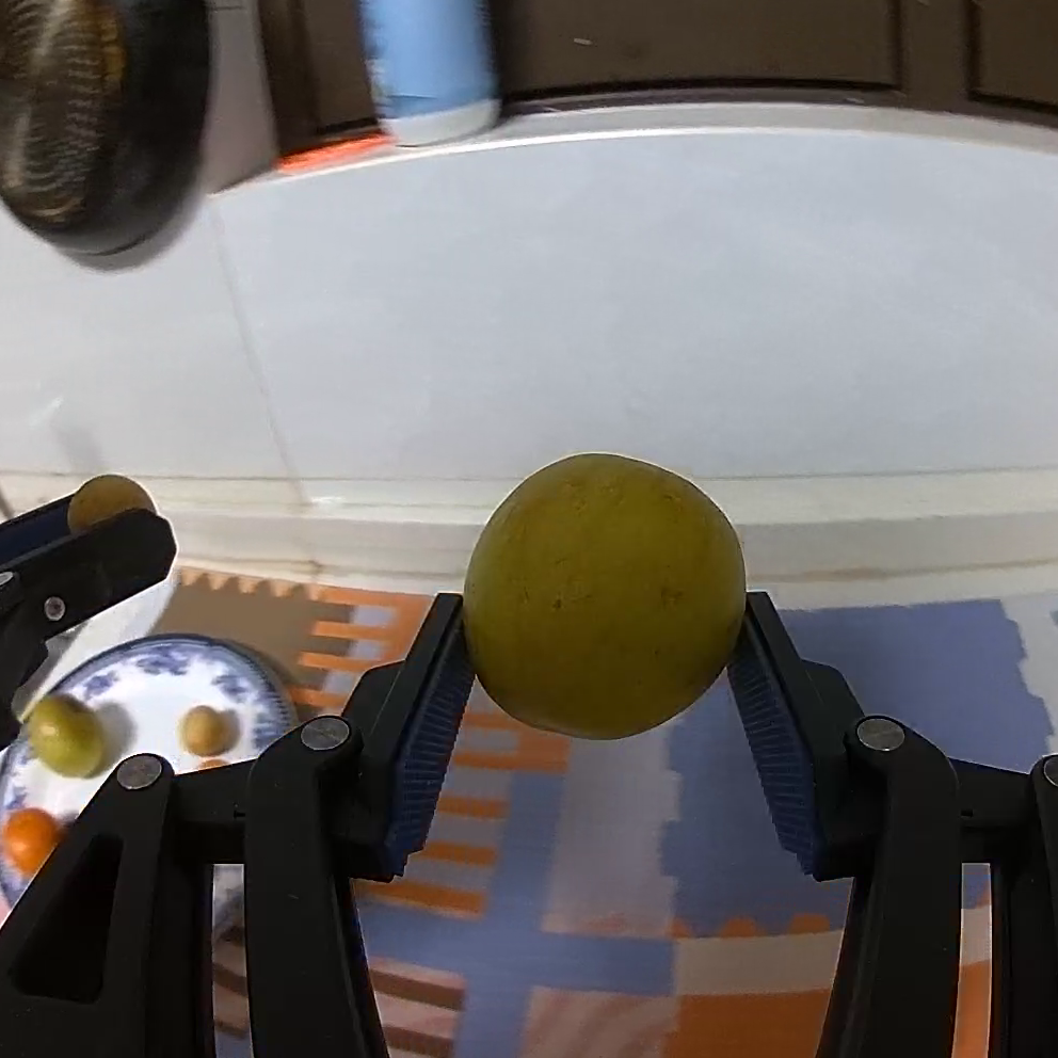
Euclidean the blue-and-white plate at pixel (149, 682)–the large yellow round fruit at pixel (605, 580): 368 mm.
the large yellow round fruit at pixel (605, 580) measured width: 46 mm.
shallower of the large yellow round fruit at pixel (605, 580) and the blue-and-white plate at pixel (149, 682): The large yellow round fruit.
